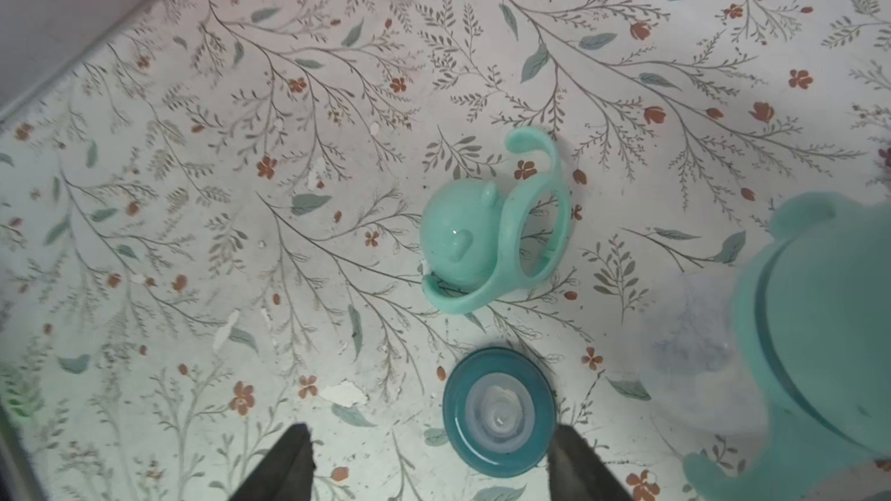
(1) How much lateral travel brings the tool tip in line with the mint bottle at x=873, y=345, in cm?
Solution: 11.2 cm right
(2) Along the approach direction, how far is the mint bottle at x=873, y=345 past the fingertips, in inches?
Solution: ~0.6 in
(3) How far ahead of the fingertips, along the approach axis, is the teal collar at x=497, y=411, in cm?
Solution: ~9.0 cm
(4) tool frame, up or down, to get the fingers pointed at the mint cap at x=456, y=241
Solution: down
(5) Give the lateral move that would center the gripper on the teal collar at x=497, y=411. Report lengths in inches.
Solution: 1.4 in right
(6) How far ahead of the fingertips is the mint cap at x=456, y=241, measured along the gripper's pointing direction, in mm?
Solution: ~146 mm
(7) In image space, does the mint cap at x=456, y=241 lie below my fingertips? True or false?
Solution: false
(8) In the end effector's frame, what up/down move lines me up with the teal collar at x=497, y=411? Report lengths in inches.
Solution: 3.8 in down
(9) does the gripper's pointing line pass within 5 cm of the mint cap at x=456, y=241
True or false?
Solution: true
